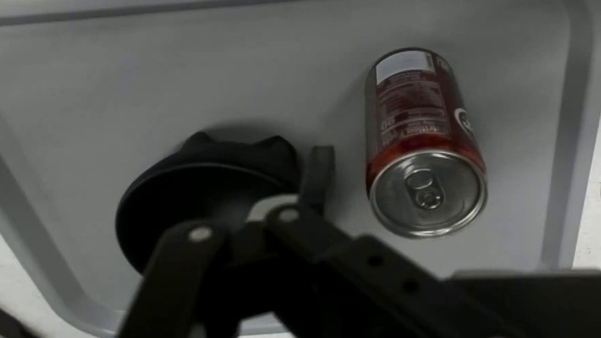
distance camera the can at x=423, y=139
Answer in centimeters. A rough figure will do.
Roughly 22 centimeters.
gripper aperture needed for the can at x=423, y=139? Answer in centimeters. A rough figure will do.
About 5 centimeters, judging by the image.
